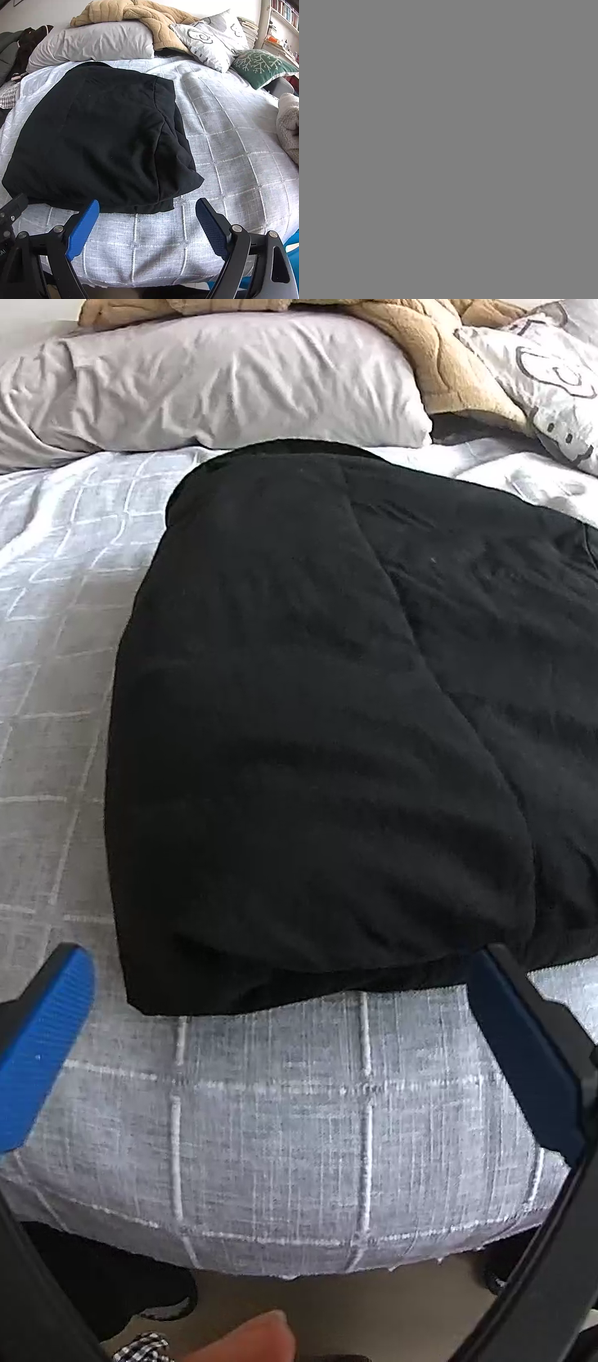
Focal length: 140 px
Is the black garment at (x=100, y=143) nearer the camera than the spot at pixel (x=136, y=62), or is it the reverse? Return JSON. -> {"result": "black garment at (x=100, y=143)"}
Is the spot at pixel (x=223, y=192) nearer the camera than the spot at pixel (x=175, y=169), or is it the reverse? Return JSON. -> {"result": "spot at pixel (x=175, y=169)"}
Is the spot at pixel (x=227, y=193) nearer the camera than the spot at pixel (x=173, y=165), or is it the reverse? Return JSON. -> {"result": "spot at pixel (x=173, y=165)"}
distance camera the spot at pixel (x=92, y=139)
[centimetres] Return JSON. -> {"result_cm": 17.2}
